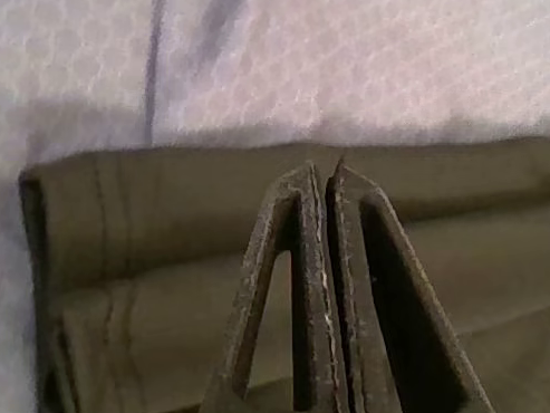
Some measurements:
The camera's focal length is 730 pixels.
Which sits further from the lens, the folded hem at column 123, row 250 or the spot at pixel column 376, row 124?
the spot at pixel column 376, row 124
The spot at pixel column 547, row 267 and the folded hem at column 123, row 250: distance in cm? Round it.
about 18 cm
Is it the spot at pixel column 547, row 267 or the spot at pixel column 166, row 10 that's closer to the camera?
the spot at pixel column 166, row 10
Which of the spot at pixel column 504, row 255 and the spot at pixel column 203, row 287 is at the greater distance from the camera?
the spot at pixel column 504, row 255
